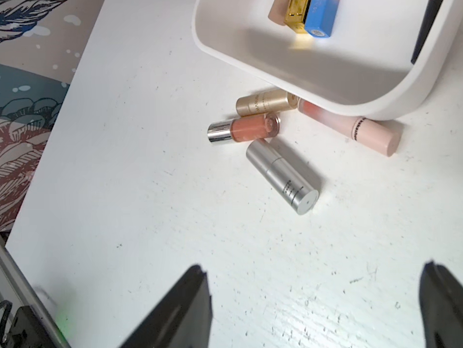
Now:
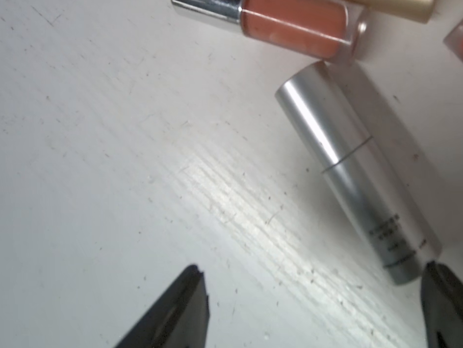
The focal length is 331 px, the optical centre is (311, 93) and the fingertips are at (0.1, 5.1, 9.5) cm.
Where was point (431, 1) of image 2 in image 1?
[287, 100]
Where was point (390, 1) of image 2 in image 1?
[276, 106]
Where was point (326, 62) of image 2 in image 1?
[264, 138]
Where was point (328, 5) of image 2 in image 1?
[259, 116]
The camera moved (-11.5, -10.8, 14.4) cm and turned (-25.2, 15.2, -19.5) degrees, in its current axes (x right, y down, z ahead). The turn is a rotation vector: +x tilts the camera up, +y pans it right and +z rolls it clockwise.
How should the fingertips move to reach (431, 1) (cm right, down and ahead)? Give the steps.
In image 1: (287, 100)
Lens distortion: small
With the camera's turn undone = (287, 100) rotated by (25.2, -15.2, 19.5) degrees = (214, -84)
Parallax in x = 214 - 431 = -217 px
Pixels from centre = 214 - 311 = -97 px
Depth = (focal length × move right - pixels from centre × move ahead) / parallax = (331 × (-11.5) - (-97) × 14.4) / (-217) = (-3806.5 - (-1396.8)) / (-217) = -2409.7 / (-217) = 11.1 cm
Right of the camera ≈ 4.0 cm
Down from the camera ≈ -2.9 cm
From the fingertips = (right, down, depth) - fingertips = (4.0, -2.9, 11.1) - (0.1, 5.1, 9.5) = (3.9, -8.0, 1.6) cm
Would the fingertips close on that exact spot? no
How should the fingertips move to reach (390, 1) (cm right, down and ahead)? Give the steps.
In image 1: (276, 106)
Lens distortion: small
With the camera's turn undone = (276, 106) rotated by (25.2, -15.2, 19.5) degrees = (199, -82)
Parallax in x = 199 - 390 = -191 px
Pixels from centre = 199 - 311 = -112 px
Depth = (focal length × move right - pixels from centre × move ahead) / parallax = (331 × (-11.5) - (-112) × 14.4) / (-191) = (-3806.5 - (-1612.8)) / (-191) = -2193.7 / (-191) = 11.5 cm
Right of the camera ≈ 2.7 cm
Down from the camera ≈ -3.0 cm
From the fingertips = (right, down, depth) - fingertips = (2.7, -3.0, 11.5) - (0.1, 5.1, 9.5) = (2.6, -8.1, 2.0) cm
Would the fingertips close on that exact spot? no
